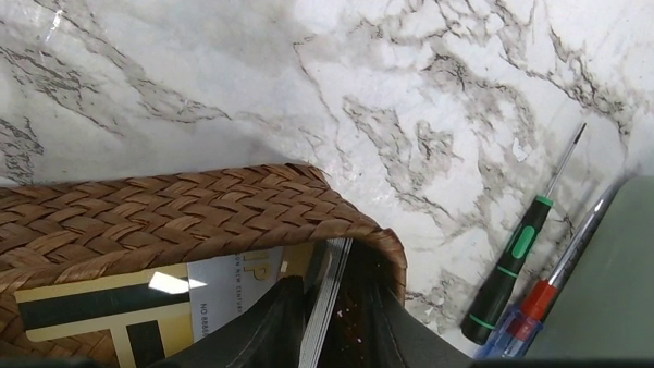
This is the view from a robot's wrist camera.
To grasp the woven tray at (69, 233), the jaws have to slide left.
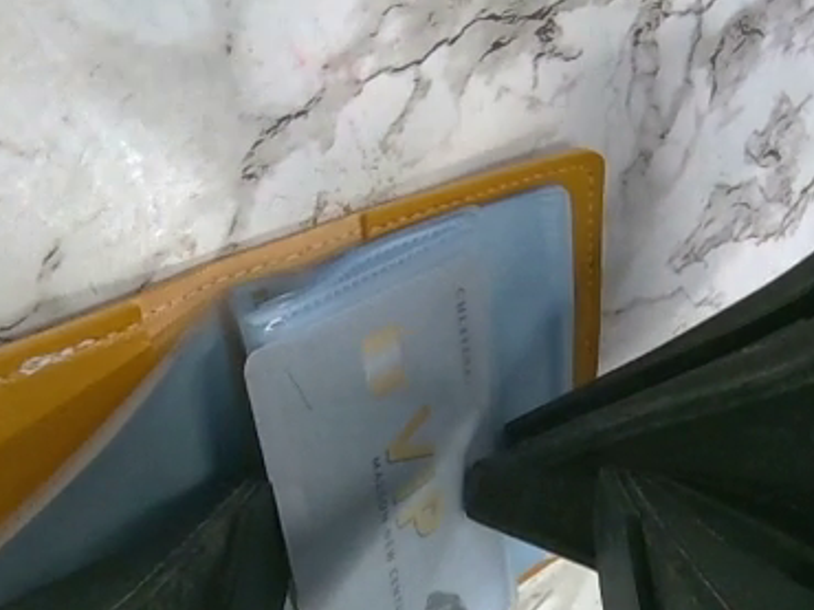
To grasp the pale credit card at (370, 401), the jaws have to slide left.
